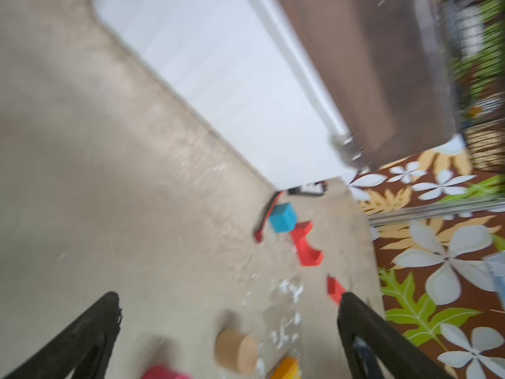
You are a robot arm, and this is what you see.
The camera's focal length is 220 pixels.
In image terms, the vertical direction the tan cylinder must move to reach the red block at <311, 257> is up.
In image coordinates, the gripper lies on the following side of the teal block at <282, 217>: left.
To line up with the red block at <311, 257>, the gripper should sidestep right.
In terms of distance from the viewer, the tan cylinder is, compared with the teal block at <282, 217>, closer.
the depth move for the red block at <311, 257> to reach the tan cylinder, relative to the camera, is closer
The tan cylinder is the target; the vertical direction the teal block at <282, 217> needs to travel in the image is down.
